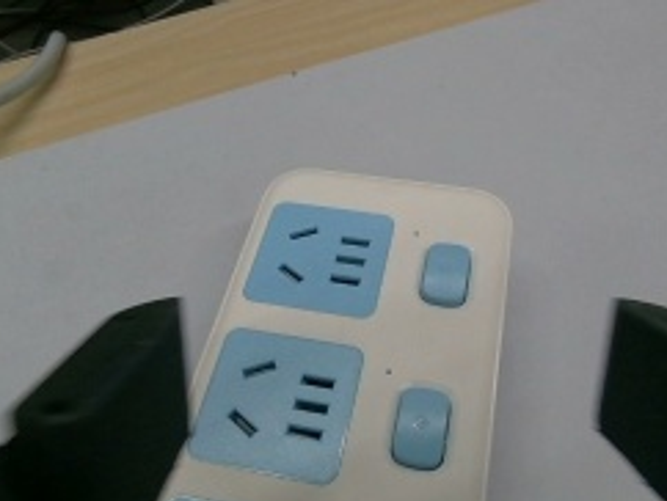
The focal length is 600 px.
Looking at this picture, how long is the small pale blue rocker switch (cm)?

about 1.8 cm

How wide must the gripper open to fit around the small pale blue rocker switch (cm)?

about 1.2 cm

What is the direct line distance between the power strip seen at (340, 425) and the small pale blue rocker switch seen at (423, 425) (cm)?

about 1.8 cm

